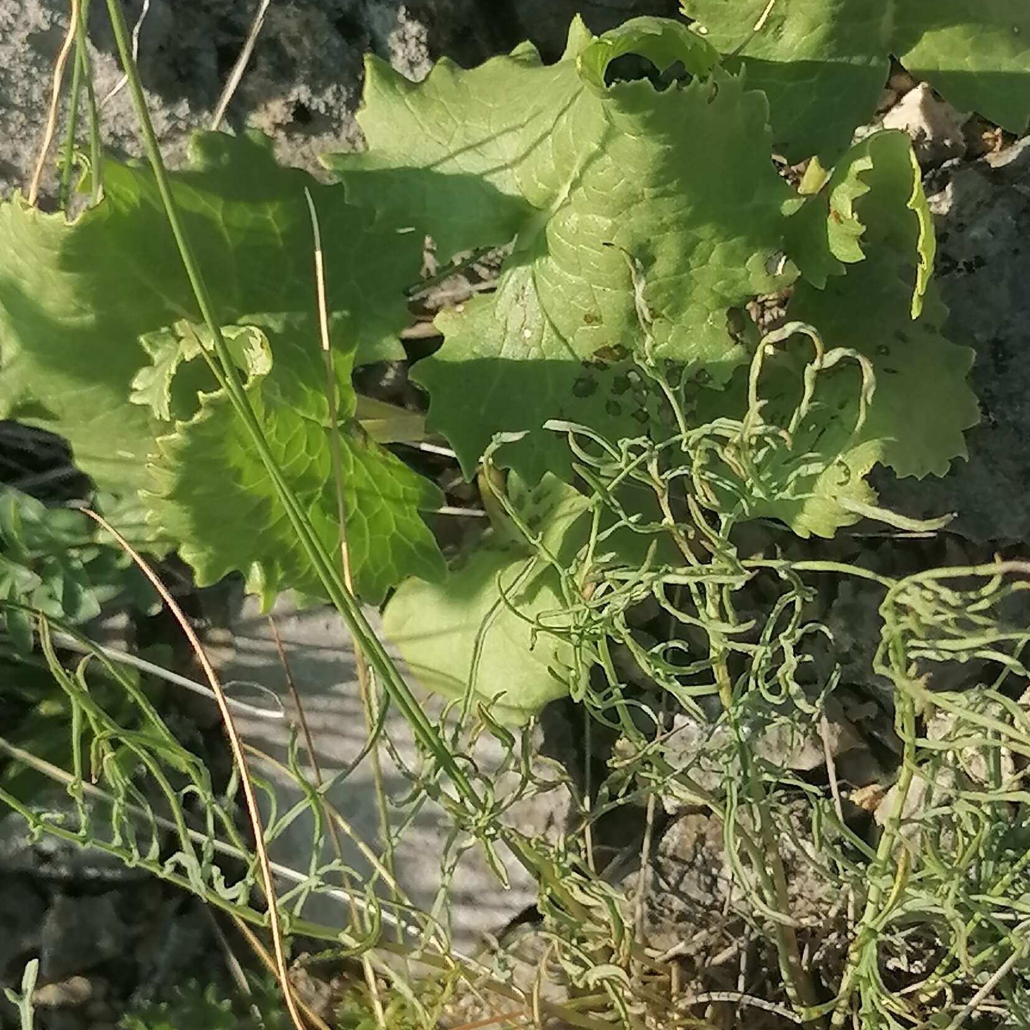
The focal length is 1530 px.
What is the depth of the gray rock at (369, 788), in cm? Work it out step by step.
Edges: (216, 665), (535, 882)
Actual size ≈ 8.0 cm
Apparent size = √((535 − 216)² + (882 − 665)²) = 386 px
Distance = focal length × actual size / apparent size = 1530 × 8.0 / 386 = 31.7 cm
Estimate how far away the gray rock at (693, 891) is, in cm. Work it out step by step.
Edges: (699, 813), (682, 954)
Actual size ≈ 2.8 cm
Apparent size = √((699 − 682)² + (954 − 813)²) = 142 px
Distance = focal length × actual size / apparent size = 1530 × 2.8 / 142 = 30.2 cm
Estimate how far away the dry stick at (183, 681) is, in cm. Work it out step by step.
Edges: (51, 634), (284, 721)
Actual size ≈ 4.9 cm
Apparent size = √((284 − 51)² + (721 − 634)²) = 249 px
Distance = focal length × actual size / apparent size = 1530 × 4.9 / 249 = 30.1 cm
